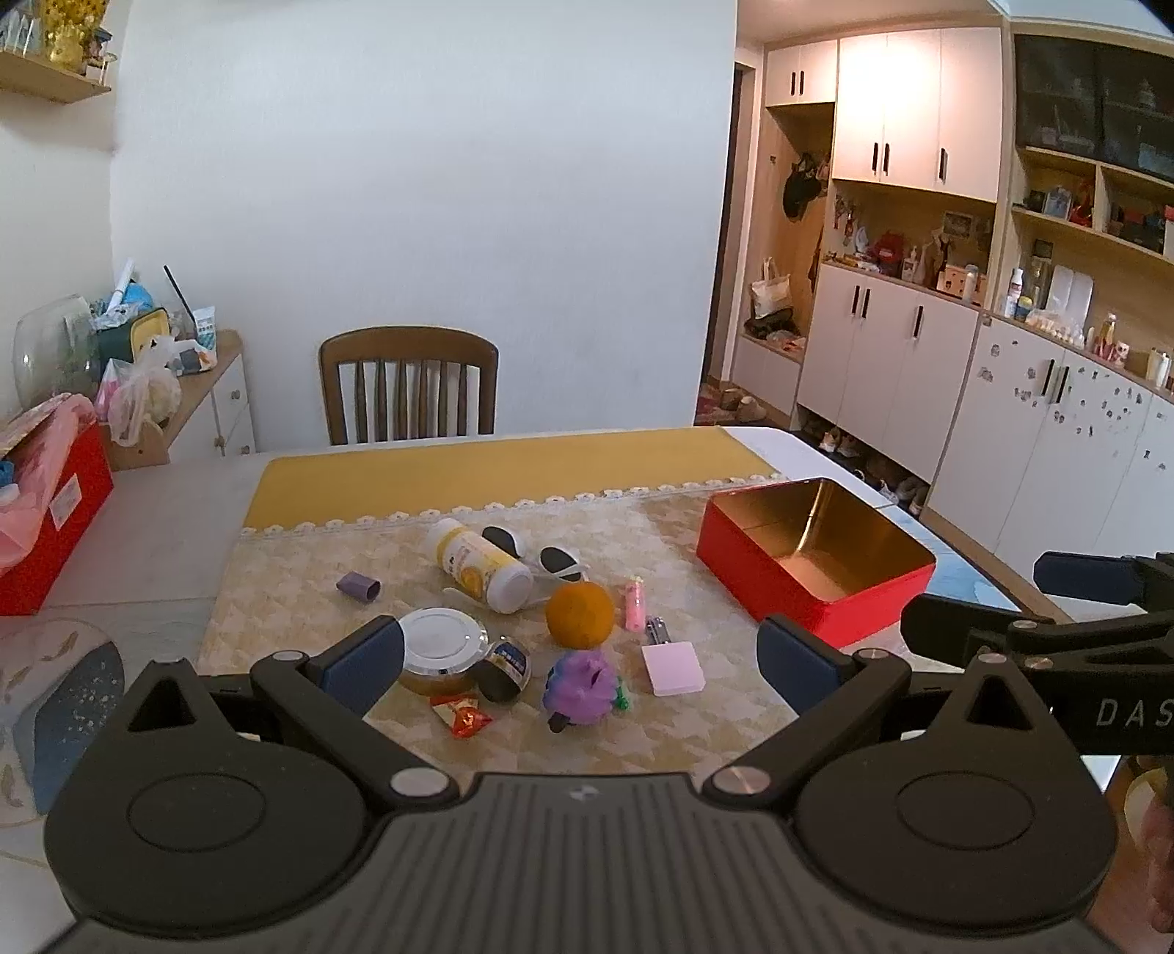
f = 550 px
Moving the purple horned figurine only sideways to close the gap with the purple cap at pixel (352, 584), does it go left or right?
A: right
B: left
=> B: left
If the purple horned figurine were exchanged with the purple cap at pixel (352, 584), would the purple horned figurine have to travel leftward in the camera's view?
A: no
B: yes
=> B: yes
